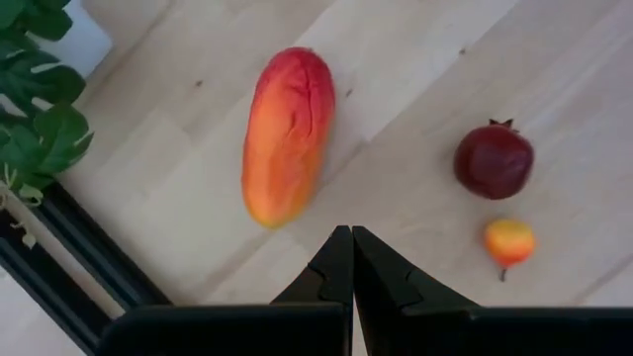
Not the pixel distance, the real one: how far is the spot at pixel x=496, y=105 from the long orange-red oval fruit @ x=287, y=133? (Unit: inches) 6.1 in
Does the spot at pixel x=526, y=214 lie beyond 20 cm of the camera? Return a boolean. True
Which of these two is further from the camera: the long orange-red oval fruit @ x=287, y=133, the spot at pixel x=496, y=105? The spot at pixel x=496, y=105
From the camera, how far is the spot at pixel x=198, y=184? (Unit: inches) 10.2 in
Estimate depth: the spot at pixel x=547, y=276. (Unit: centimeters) 24.1 cm
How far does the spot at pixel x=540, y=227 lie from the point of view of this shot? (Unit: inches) 9.4 in
